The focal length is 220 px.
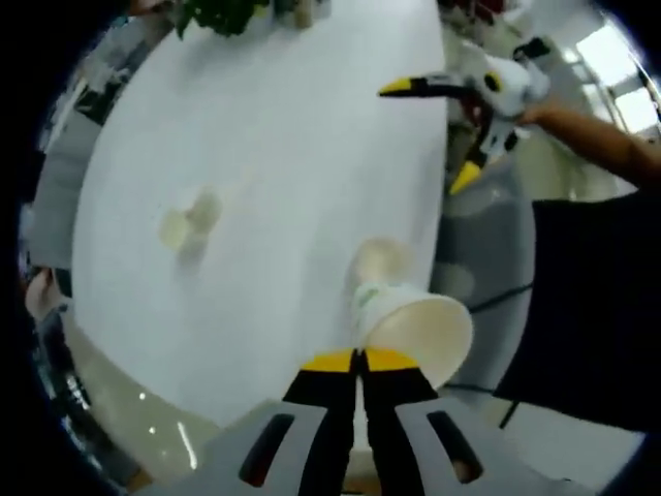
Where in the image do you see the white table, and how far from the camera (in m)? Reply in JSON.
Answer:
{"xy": [288, 124], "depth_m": 0.370}

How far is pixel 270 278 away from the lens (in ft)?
1.21

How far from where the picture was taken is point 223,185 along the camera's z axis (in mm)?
356

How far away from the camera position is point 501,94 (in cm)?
16.9

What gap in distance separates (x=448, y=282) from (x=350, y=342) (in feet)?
0.74

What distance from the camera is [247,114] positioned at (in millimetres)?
358

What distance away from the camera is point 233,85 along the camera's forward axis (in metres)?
0.35

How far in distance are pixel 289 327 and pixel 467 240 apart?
1.243 feet

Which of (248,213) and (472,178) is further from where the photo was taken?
(248,213)

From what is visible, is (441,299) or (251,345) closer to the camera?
(441,299)

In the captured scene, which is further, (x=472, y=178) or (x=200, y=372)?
(x=200, y=372)

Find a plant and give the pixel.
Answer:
(222, 12)

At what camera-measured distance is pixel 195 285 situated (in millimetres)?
351

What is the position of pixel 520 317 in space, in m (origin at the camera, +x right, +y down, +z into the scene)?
(0.276, 0.104, 0.277)

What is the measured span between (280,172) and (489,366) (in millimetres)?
506

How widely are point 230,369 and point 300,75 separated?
657 millimetres

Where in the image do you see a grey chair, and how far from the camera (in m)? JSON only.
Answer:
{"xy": [471, 248], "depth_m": 0.388}

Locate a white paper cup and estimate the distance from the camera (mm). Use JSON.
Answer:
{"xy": [415, 327], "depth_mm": 109}

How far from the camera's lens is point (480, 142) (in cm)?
22.1

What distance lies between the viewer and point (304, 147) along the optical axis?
1.228 feet

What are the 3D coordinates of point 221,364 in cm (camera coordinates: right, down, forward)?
(-27.3, 22.8, 35.6)
